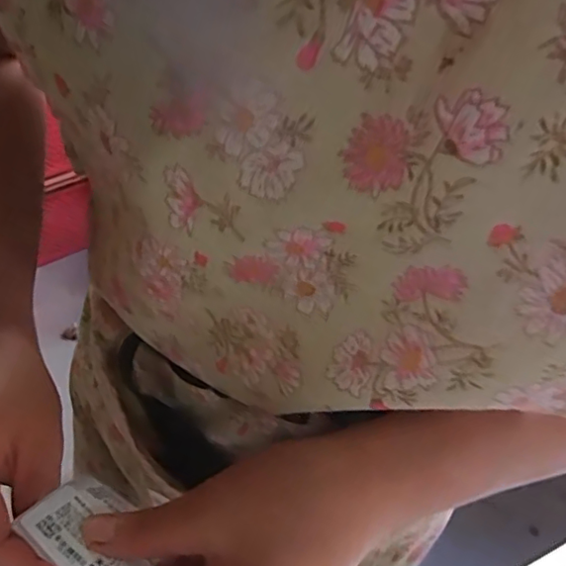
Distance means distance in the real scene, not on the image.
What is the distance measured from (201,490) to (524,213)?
0.144 meters

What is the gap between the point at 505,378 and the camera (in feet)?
0.619

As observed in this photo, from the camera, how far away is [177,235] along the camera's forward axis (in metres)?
0.194

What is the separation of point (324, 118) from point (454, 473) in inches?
5.76

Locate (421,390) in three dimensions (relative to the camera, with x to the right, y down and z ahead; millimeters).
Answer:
(43, 36, 200)

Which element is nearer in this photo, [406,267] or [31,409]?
[406,267]

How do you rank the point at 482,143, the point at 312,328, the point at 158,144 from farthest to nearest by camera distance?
1. the point at 312,328
2. the point at 158,144
3. the point at 482,143

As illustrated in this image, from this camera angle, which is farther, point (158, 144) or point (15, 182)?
point (15, 182)

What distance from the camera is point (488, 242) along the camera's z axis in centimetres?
17.8

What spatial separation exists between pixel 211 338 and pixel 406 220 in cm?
10.6

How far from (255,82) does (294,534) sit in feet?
0.477

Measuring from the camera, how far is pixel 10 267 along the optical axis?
288mm

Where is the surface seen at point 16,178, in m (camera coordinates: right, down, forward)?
(-0.150, -0.058, 0.315)

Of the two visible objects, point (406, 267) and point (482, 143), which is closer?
point (482, 143)

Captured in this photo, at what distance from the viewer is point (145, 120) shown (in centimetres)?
17.6

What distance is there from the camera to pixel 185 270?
20.8 centimetres

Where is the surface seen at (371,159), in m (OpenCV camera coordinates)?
(0.021, -0.030, 0.161)

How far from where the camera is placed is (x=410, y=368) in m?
0.200

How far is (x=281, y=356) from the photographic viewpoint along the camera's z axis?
8.99 inches

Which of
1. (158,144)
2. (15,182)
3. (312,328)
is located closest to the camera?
(158,144)

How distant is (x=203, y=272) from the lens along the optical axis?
207 millimetres

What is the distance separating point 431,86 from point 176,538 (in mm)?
169
